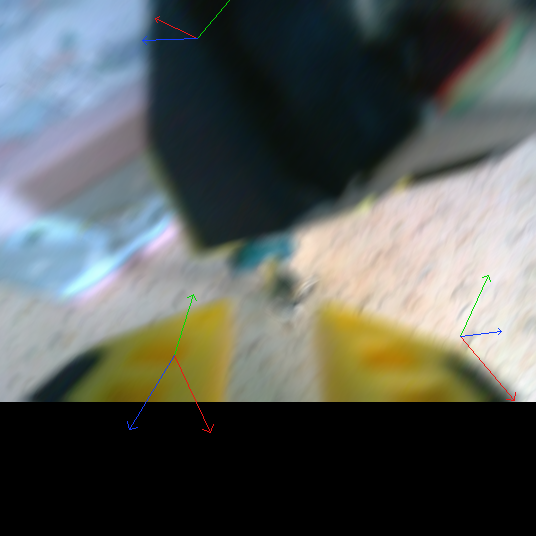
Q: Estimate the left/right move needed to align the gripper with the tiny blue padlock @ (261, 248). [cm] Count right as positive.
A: -0.4
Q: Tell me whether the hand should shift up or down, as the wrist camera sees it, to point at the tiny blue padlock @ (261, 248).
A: up
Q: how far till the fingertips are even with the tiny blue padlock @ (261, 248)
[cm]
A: 1.8
